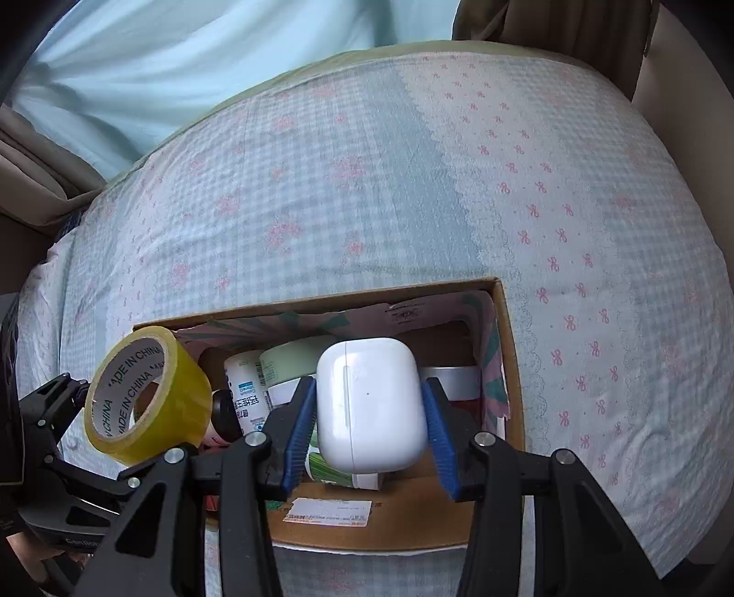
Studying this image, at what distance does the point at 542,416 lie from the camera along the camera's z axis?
0.208 metres

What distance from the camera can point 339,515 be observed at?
16.8 cm

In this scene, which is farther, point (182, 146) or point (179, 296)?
point (182, 146)

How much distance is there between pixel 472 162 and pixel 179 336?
13.62 inches

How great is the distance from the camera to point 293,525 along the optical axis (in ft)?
0.513

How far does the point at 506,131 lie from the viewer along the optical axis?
266 millimetres

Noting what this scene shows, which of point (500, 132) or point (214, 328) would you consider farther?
point (500, 132)

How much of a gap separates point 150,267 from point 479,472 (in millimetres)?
474

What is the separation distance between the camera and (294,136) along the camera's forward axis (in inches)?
12.84

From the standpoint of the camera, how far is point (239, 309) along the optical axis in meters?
0.177

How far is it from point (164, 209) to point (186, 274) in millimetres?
171

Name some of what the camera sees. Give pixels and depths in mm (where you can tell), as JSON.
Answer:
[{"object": "blue checked sheet", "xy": [367, 193], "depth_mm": 282}, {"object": "white earbud case", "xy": [372, 404], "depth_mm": 110}, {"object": "light blue curtain", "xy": [184, 60]}]

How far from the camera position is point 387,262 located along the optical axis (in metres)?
0.261

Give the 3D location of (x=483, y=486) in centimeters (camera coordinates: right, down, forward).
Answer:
(3.1, 4.6, 6.1)

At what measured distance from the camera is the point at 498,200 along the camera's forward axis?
0.824ft

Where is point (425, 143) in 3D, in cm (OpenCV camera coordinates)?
(6.8, -20.0, 28.3)

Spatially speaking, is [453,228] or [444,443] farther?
[453,228]

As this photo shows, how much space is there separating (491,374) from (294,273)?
207 mm
